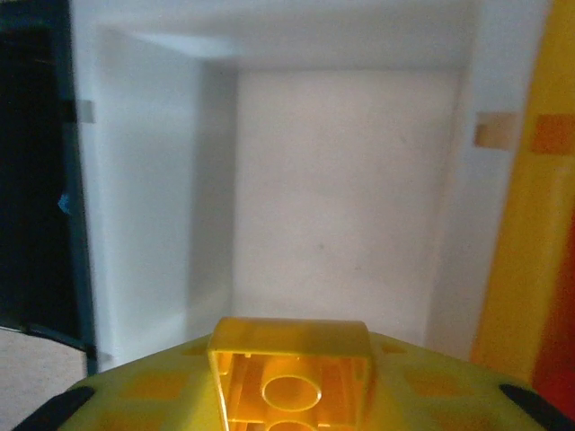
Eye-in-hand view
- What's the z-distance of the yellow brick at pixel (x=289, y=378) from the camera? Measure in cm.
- It's about 7.6 cm away.
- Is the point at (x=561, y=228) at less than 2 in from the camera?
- Nope.
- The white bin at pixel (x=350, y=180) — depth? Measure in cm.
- Maybe 15.5 cm.
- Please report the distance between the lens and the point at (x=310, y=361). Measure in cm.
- I'd say 7.3 cm.
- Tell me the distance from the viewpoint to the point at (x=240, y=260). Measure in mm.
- Somewhere near 187 mm.
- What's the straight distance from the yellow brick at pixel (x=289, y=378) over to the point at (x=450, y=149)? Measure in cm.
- roughly 10.7 cm
